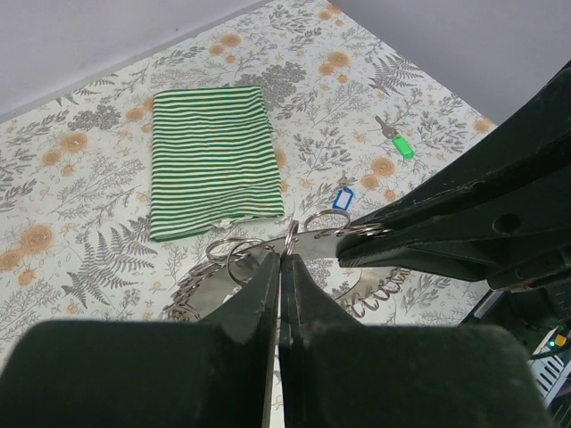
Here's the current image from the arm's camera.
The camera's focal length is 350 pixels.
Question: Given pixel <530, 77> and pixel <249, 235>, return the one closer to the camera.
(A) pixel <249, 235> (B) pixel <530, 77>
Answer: A

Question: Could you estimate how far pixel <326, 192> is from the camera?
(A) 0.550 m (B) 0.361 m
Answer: A

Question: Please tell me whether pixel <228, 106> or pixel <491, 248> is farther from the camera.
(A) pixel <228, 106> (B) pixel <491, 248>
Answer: A

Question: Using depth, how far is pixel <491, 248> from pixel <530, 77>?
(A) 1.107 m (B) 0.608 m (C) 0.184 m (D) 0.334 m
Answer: B

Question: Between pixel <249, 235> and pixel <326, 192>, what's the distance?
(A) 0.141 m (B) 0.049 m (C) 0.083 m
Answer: A

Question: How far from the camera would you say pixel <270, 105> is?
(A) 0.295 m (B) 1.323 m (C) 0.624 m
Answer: C

